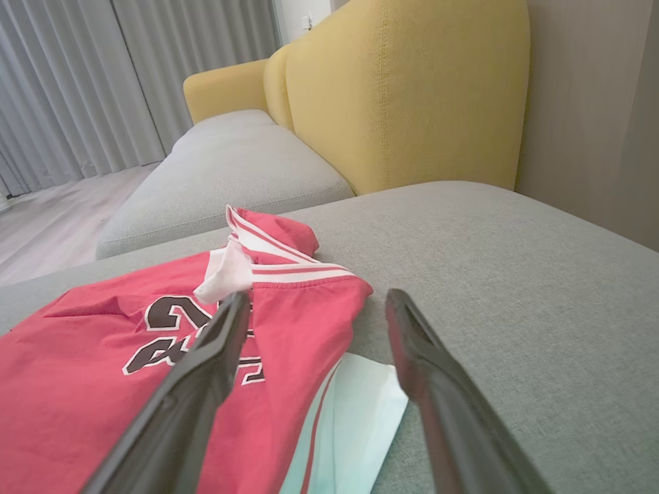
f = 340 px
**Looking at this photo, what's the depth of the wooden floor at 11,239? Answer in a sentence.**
The camera sees the wooden floor at 11,239 at a depth of 78.1in.

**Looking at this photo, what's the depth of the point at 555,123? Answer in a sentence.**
The camera sees the point at 555,123 at a depth of 25.3in.

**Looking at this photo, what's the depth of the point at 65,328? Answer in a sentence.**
The camera sees the point at 65,328 at a depth of 10.2in.

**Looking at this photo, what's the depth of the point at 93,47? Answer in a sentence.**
The camera sees the point at 93,47 at a depth of 121.5in.

